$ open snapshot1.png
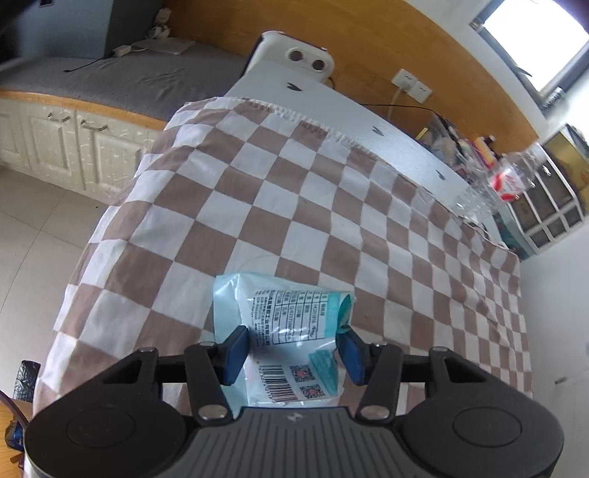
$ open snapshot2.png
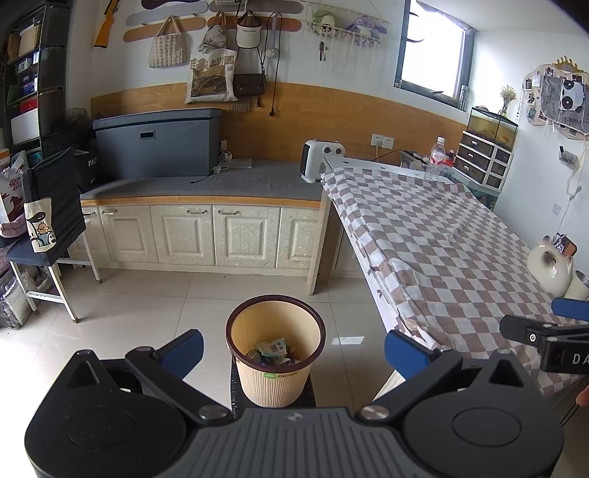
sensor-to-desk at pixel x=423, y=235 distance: 0.632 m
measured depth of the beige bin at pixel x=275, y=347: 0.763 m
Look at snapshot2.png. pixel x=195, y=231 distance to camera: 1.378 m
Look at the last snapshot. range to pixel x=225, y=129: 1.552 m
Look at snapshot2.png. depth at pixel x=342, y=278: 1.655 m
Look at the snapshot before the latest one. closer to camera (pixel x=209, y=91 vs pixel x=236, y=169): pixel x=236, y=169
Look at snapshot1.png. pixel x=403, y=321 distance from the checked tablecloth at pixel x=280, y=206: 0.165 m
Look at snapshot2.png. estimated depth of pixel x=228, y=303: 1.391 m
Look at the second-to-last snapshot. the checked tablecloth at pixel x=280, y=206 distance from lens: 0.251 m
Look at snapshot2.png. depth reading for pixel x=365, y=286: 1.606 m
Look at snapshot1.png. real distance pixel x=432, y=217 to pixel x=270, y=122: 0.262 m
